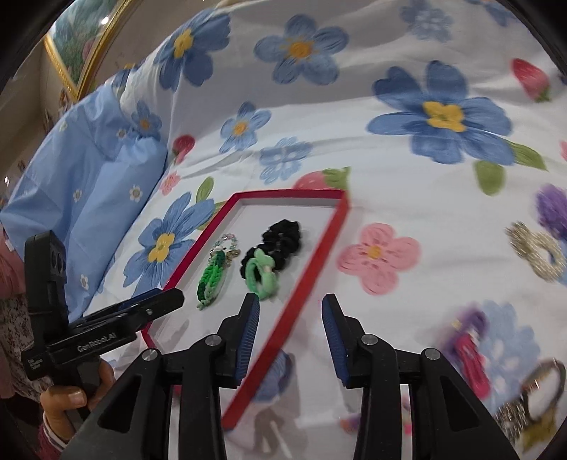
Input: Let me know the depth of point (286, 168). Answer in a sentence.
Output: The depth is 37.6 cm.
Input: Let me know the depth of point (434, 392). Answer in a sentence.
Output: The depth is 4.6 cm.
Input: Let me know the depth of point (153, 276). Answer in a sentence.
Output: The depth is 36.3 cm.
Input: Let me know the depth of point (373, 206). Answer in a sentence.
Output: The depth is 24.1 cm.
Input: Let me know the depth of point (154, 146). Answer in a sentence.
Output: The depth is 56.6 cm.
